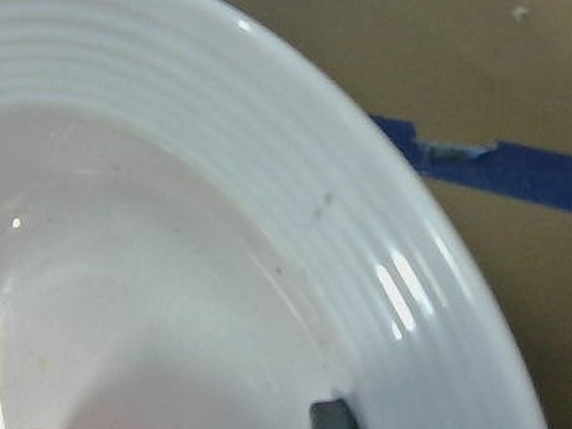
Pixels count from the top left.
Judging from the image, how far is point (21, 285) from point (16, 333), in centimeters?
1.4 cm

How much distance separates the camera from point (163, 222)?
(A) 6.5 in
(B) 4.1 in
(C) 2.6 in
A

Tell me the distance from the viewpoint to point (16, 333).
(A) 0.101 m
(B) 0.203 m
B

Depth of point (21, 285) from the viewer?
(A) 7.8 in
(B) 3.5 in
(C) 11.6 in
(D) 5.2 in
A

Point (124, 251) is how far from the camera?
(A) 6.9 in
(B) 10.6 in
A

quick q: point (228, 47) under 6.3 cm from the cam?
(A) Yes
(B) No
B

